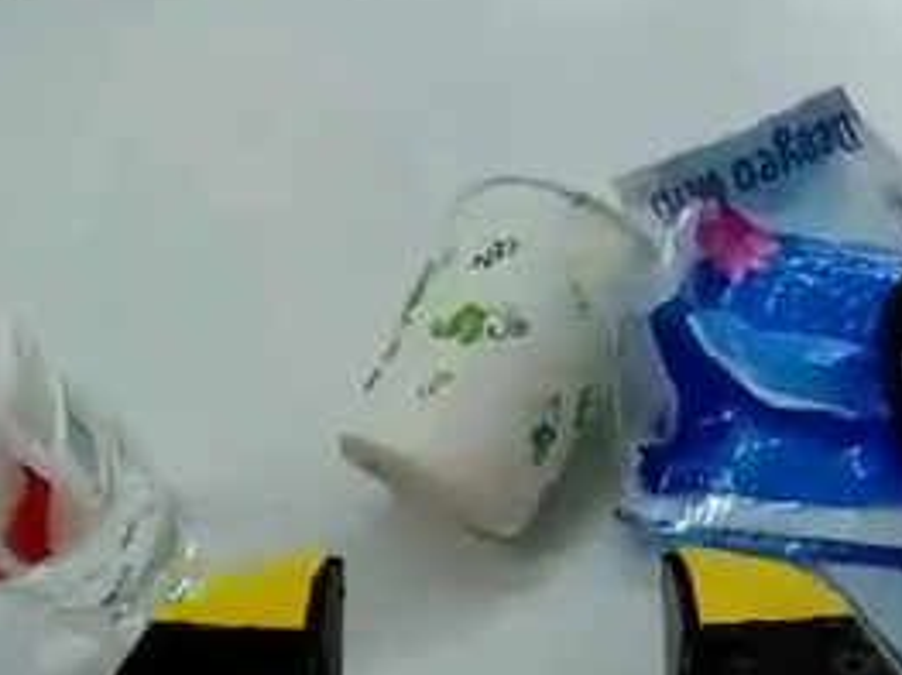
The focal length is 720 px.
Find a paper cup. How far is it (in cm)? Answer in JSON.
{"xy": [478, 399], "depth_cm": 16.3}
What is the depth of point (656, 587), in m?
0.175
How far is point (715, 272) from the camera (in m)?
0.216
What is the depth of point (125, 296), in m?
0.284
